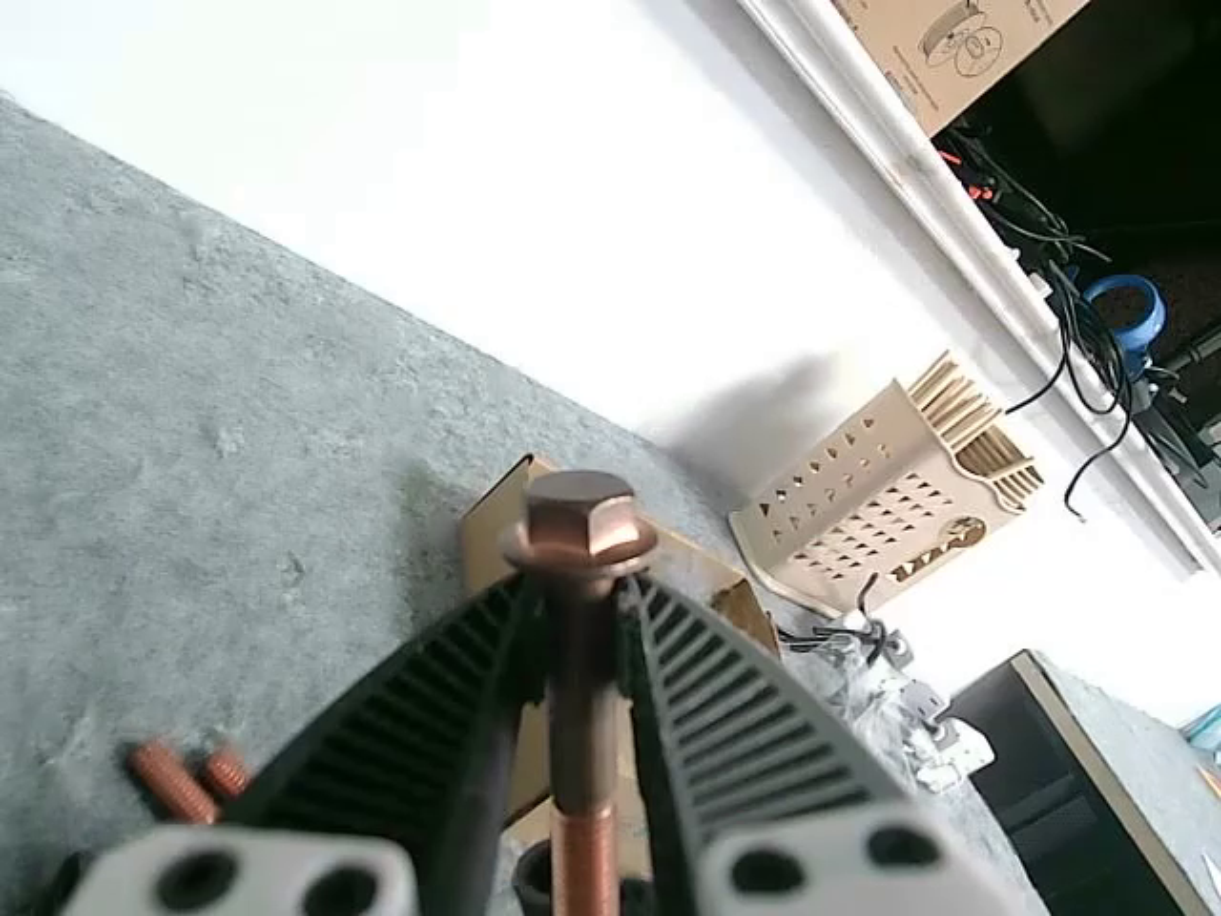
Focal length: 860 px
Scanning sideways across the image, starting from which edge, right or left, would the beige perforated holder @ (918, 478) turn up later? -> Left
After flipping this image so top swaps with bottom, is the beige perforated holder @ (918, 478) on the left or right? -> Right
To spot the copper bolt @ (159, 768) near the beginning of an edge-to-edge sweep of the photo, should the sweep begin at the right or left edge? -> Left
